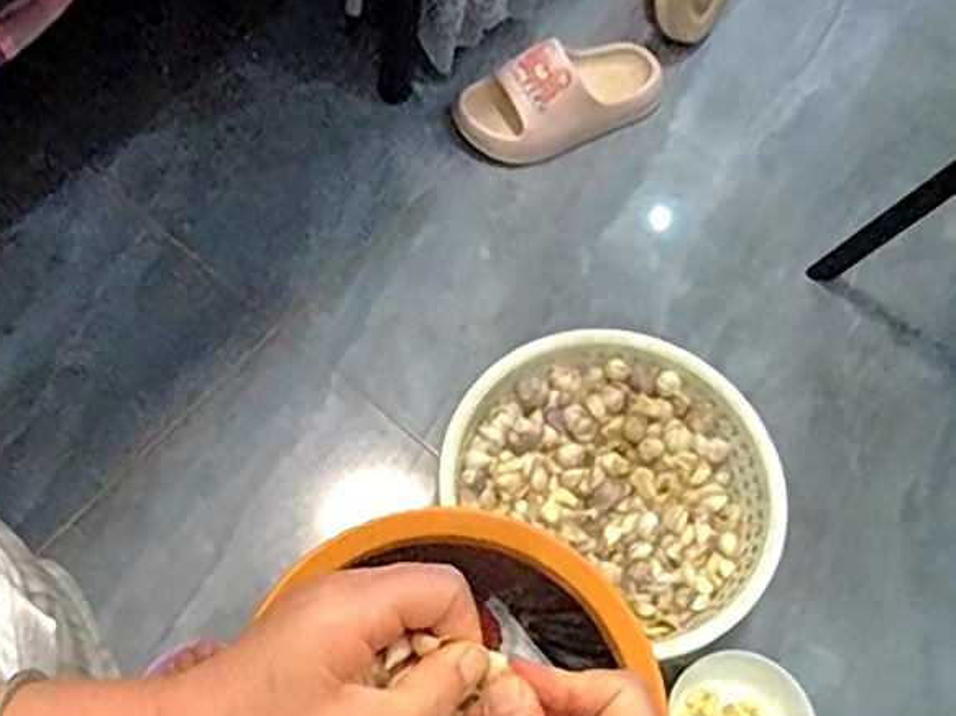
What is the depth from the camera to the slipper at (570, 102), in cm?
100.3
